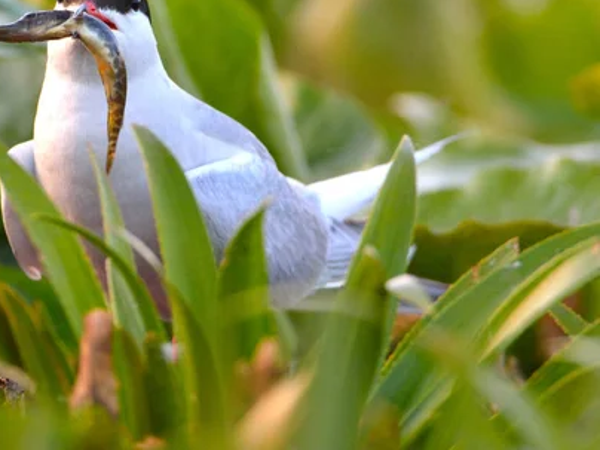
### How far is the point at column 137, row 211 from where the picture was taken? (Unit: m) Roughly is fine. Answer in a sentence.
The point at column 137, row 211 has a depth from the camera of 0.76m.

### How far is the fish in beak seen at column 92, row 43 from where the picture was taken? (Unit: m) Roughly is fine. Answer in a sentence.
The fish in beak seen at column 92, row 43 has a depth from the camera of 0.71m.

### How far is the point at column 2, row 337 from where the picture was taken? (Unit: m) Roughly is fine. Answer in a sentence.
The point at column 2, row 337 has a depth from the camera of 0.99m.

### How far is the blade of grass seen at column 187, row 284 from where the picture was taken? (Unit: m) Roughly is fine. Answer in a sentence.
The blade of grass seen at column 187, row 284 has a depth from the camera of 0.75m.

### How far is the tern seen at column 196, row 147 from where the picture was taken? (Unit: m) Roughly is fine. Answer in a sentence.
The tern seen at column 196, row 147 has a depth from the camera of 0.77m.

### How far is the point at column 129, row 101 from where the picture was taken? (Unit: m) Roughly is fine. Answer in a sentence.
The point at column 129, row 101 has a depth from the camera of 0.74m.

